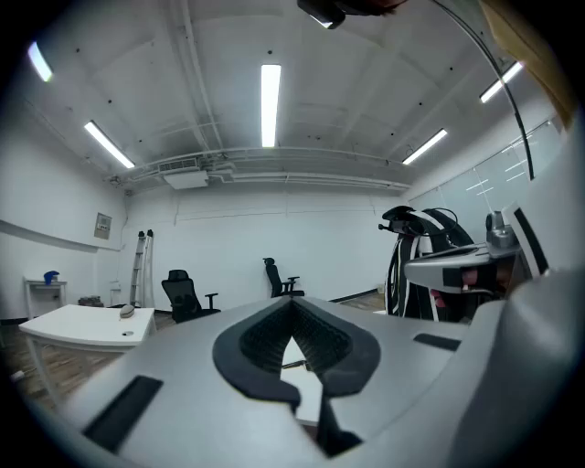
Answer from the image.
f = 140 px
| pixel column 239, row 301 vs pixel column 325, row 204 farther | Pixel column 325, row 204. |
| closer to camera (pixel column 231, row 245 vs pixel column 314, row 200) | Pixel column 231, row 245. |
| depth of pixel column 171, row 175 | 2.06m. |
